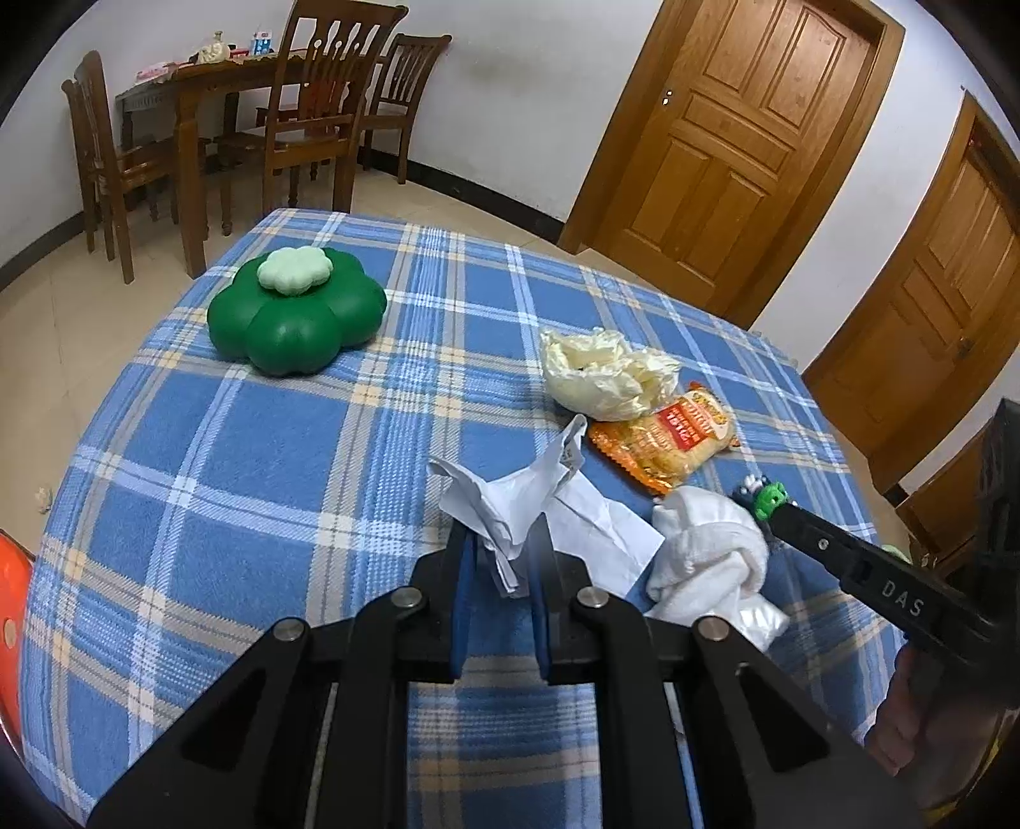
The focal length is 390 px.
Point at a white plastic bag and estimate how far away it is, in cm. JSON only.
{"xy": [600, 378], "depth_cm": 16.1}
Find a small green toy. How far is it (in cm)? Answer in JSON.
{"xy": [320, 306], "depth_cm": 16.3}
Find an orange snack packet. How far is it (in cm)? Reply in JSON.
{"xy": [660, 447], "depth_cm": 17.9}
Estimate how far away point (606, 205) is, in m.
1.679
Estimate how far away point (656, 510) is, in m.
0.157
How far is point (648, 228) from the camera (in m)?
1.679
